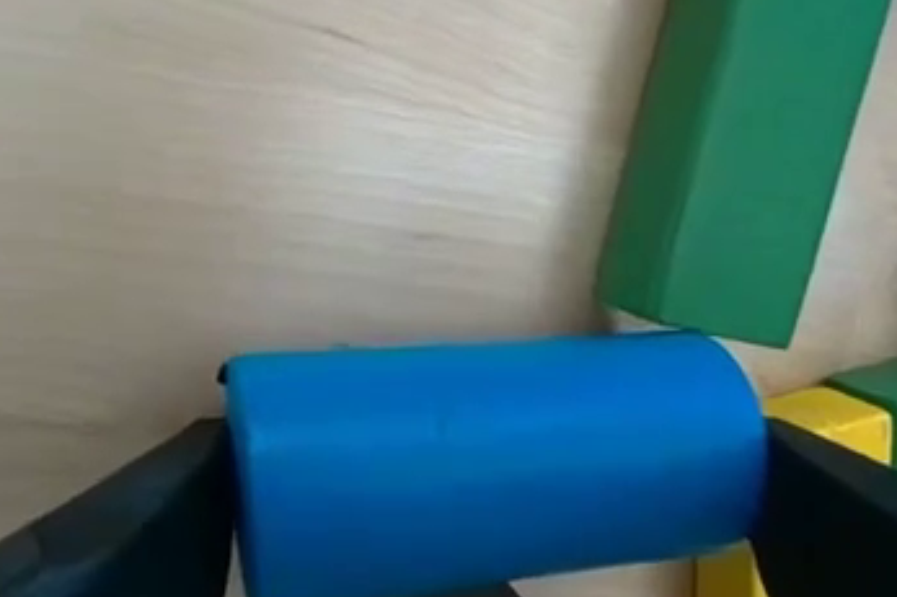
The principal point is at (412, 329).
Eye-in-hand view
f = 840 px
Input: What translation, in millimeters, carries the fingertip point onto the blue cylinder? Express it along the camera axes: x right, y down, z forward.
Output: (-5, -3, -19)
